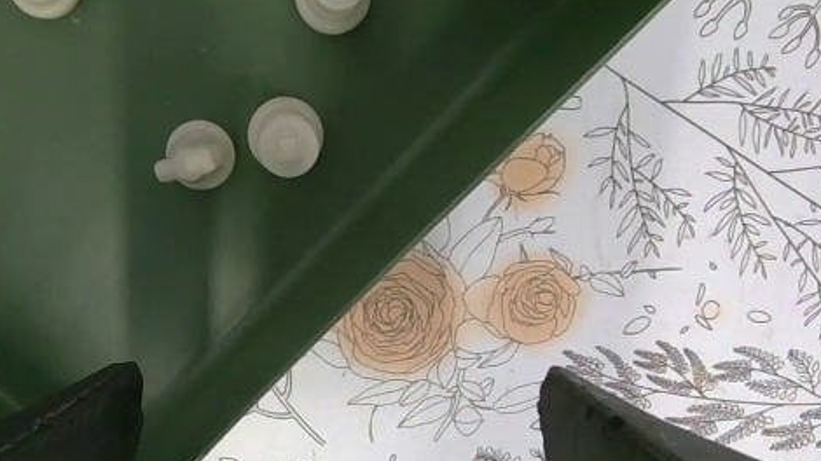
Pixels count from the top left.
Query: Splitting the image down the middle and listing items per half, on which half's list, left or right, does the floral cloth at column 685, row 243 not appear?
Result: left
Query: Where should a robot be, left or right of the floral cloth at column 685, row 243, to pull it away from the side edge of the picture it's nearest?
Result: left
